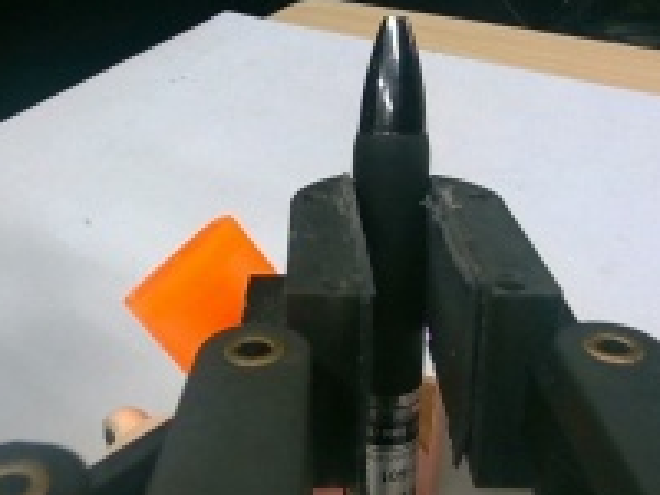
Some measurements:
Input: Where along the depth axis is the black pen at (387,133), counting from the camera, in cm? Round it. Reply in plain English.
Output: Its depth is about 9 centimeters.
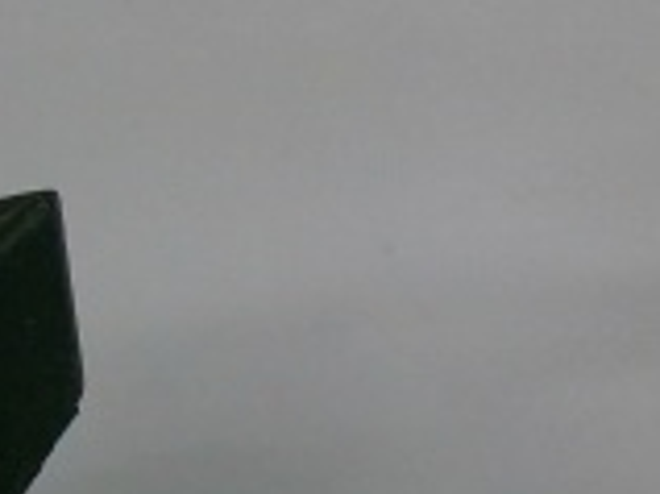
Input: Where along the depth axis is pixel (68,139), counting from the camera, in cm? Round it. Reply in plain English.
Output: Its depth is about 22 centimeters.
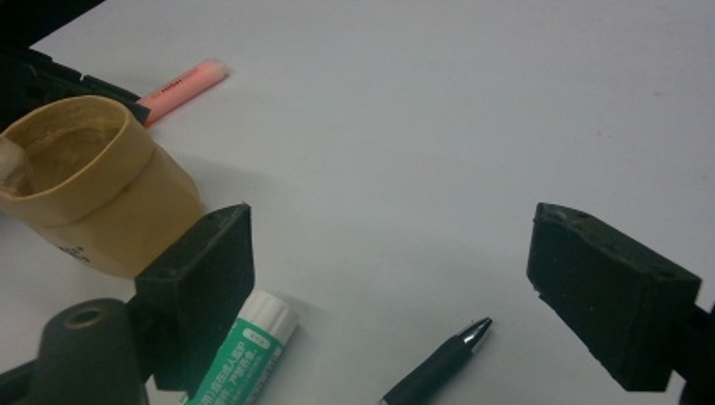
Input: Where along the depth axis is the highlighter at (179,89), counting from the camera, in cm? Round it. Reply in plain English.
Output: Its depth is about 31 centimeters.
